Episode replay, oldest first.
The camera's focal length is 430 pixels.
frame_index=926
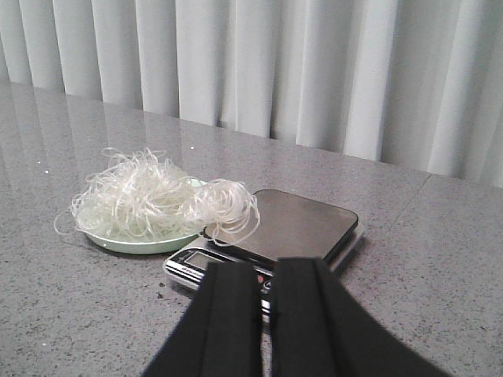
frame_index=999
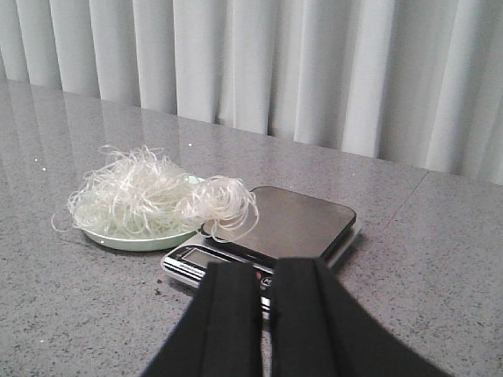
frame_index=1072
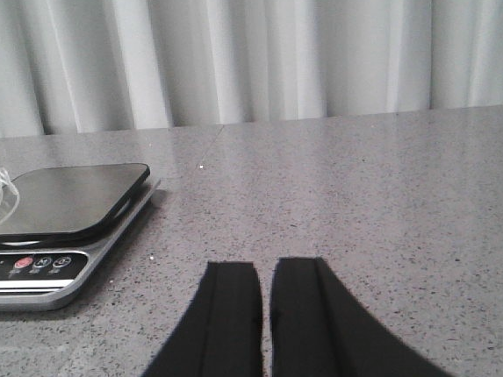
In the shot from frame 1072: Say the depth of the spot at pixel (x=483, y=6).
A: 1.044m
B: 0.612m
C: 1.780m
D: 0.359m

B

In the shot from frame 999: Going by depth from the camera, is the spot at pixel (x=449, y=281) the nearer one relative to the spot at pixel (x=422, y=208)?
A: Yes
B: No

A

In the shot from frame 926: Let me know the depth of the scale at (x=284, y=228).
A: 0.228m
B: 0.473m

B

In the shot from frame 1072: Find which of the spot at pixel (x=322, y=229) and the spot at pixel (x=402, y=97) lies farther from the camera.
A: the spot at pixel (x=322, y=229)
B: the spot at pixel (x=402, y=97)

B

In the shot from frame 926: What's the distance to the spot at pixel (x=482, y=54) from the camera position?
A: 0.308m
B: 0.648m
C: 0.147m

B

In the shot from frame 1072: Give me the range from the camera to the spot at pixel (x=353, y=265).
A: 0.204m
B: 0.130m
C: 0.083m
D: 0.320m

D

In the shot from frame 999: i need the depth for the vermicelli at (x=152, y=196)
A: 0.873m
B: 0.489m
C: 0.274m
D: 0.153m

B

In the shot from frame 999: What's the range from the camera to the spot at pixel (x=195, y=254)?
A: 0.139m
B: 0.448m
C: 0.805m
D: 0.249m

B

